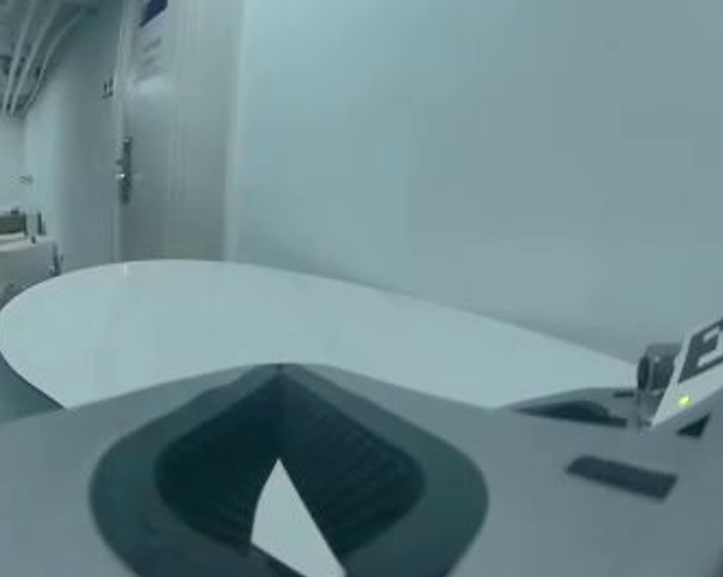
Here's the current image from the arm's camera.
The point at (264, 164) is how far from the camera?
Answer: Roughly 752 millimeters
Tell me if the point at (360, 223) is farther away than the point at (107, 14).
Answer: No
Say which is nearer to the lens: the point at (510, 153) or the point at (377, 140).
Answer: The point at (510, 153)
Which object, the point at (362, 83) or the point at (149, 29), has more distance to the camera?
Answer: The point at (149, 29)
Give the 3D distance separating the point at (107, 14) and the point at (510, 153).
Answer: Roughly 2125 millimeters
